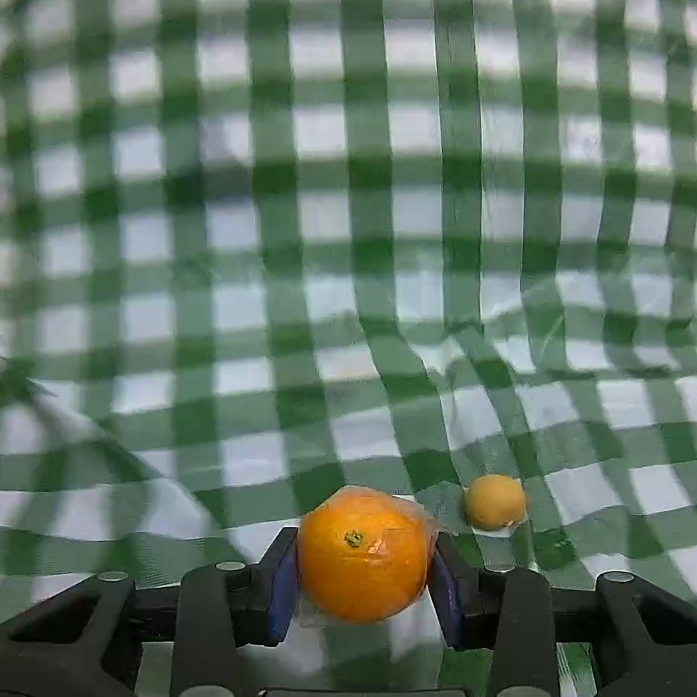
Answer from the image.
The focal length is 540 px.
| the small yellow fruit at (497, 501) aperture needed (m) | 0.029 |
| the orange fruit at (364, 546) / the small yellow fruit at (497, 501) distance (m) | 0.136 |
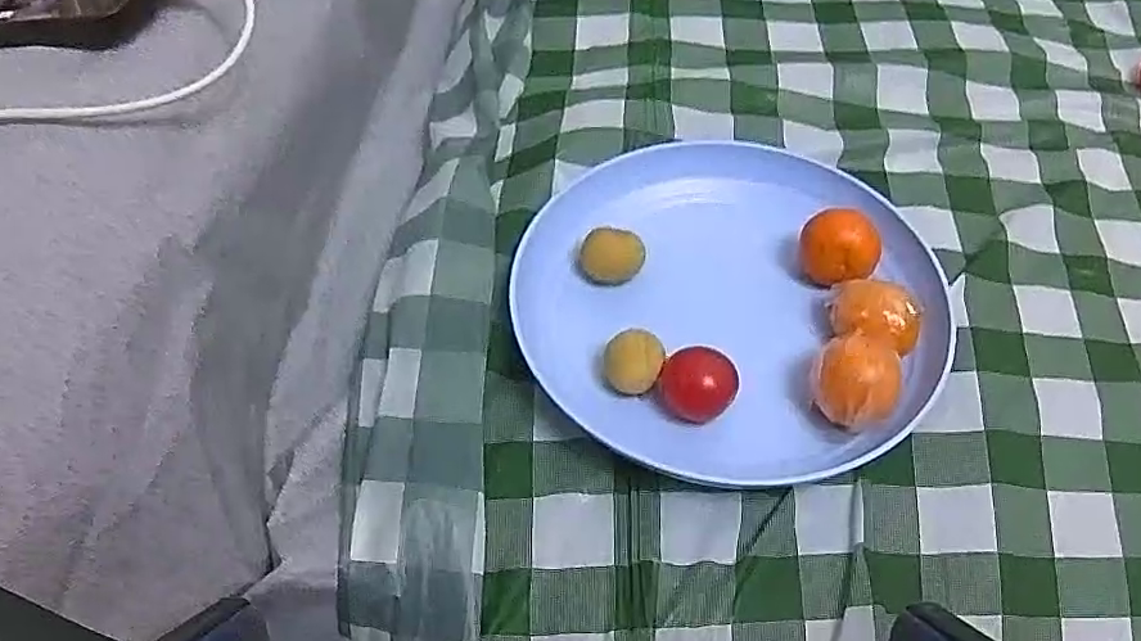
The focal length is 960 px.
| the red fruit at (700, 382) aperture needed (m) | 0.031 |
| the small yellow fruit at (608, 254) / the blue plate at (715, 213) distance (m) | 0.067 |
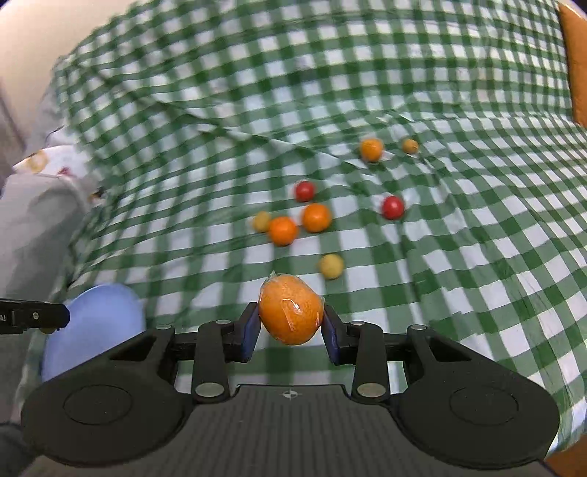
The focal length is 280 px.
| the yellow fruit at (331, 265) aperture needed (m) | 0.027 |
| the light blue plate at (106, 315) / the green checked cloth at (200, 108) distance (m) | 0.416 |
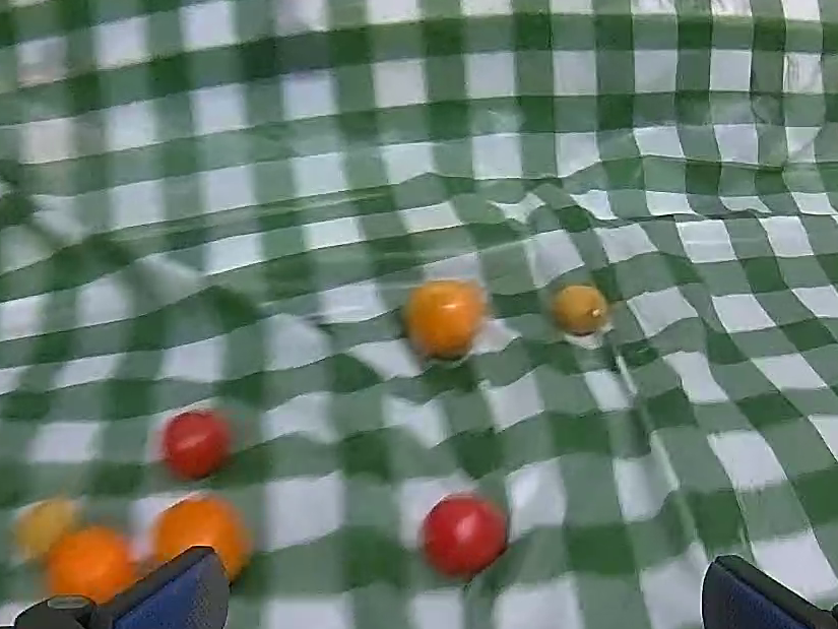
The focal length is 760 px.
| the red tomato at (463, 531) aperture needed (m) | 0.032 |
